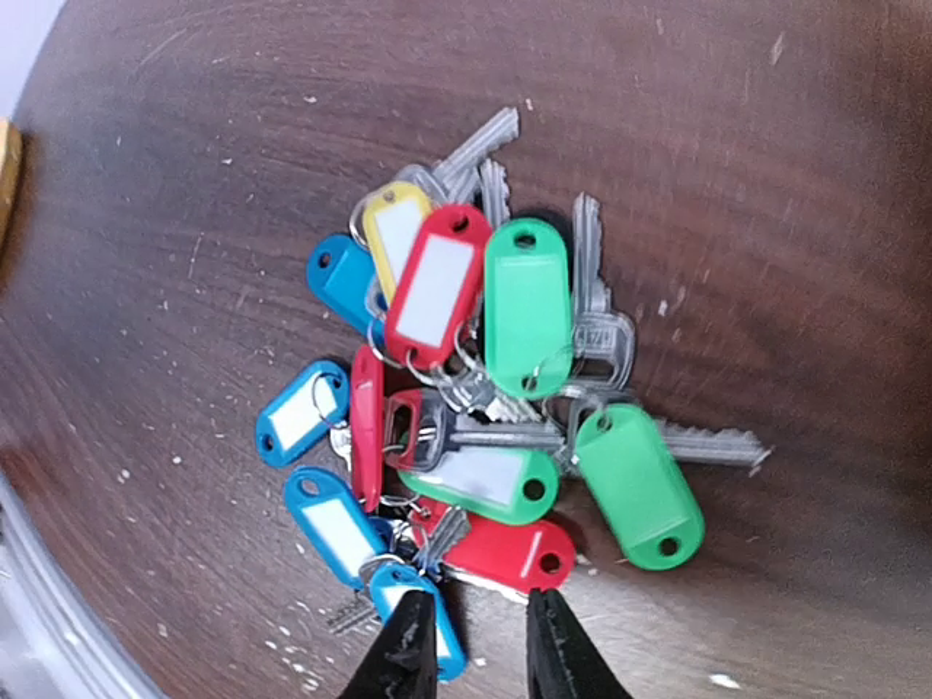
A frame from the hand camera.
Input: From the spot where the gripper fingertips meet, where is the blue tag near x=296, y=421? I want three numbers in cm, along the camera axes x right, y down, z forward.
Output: (-6.1, -2.9, 6.7)
